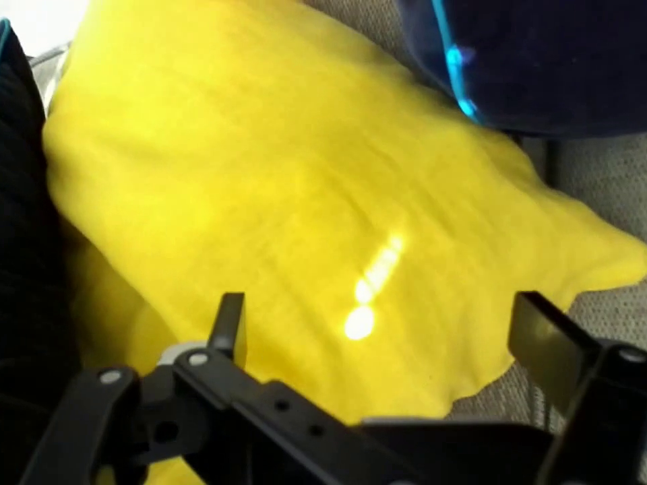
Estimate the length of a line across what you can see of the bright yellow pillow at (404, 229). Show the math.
True size ≈ 32.7 cm
Endpoints: (45, 149), (635, 281)
Size in pixels = √((635 − 45)² + (281 − 149)²) = 605 px
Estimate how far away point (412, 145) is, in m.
0.23
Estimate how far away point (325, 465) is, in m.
0.08
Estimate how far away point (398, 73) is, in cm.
25.5
